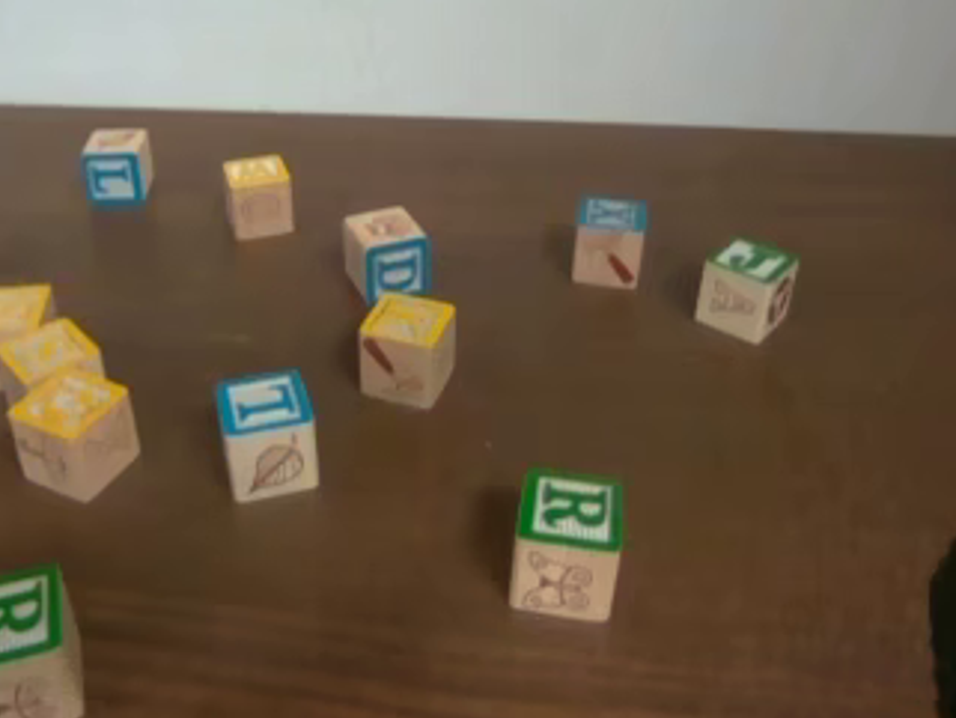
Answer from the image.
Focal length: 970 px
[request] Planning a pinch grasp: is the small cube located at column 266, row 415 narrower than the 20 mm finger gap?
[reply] no
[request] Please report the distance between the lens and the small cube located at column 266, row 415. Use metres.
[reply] 0.328
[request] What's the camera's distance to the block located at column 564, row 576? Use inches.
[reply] 11.2
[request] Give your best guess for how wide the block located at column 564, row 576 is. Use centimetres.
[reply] 3.0
